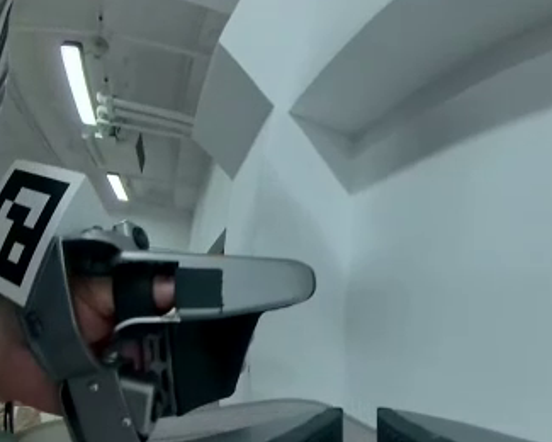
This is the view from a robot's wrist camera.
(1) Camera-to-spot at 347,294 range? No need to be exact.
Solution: 47 cm
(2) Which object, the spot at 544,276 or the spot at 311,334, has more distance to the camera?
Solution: The spot at 311,334
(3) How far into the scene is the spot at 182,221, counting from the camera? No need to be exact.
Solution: 537 cm
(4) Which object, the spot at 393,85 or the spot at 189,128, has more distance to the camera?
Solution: The spot at 189,128
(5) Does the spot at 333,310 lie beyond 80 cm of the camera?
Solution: No
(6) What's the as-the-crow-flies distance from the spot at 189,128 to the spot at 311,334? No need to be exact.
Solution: 274 cm
